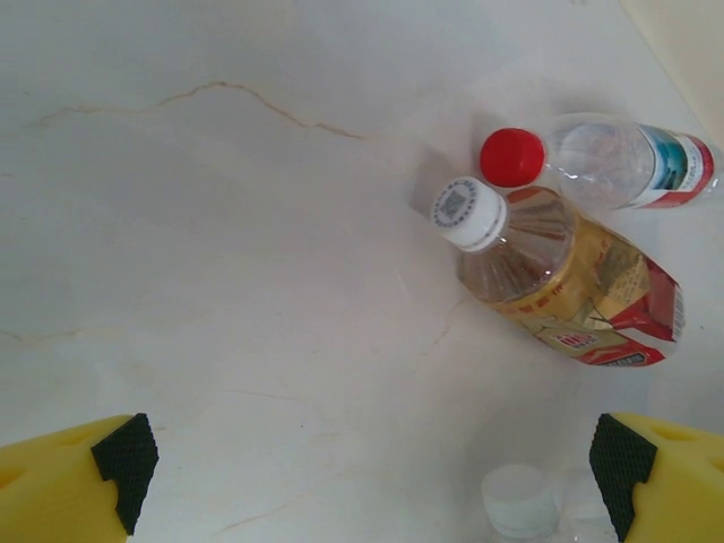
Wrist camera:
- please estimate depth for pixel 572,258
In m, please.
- 0.202 meters
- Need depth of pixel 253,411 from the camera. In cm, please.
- 17.0 centimeters
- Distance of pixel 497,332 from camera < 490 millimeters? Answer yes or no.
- yes
